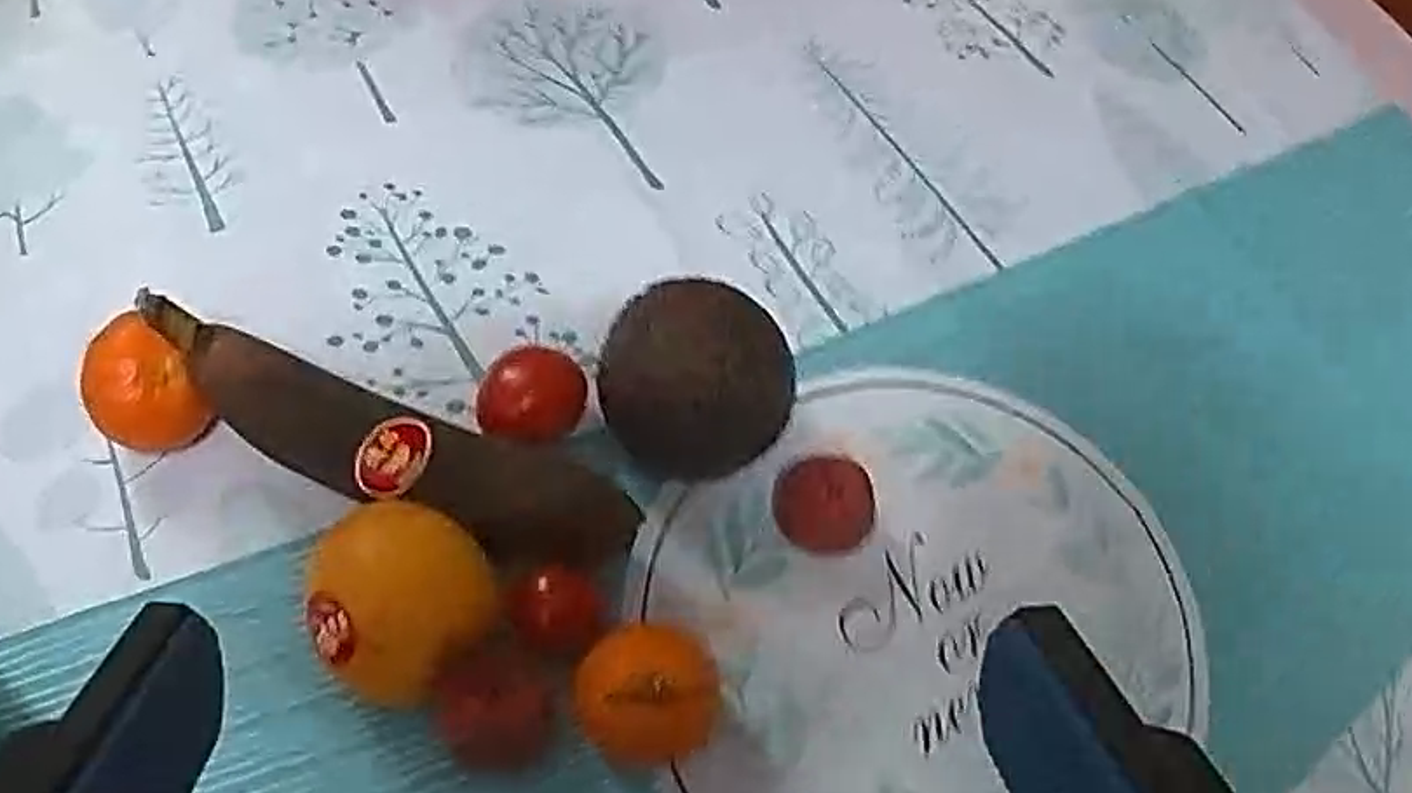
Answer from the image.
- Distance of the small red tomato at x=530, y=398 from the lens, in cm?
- 32.9 cm
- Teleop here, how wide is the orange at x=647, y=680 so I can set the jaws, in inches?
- 1.6 in
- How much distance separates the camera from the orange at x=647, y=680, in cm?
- 27.1 cm
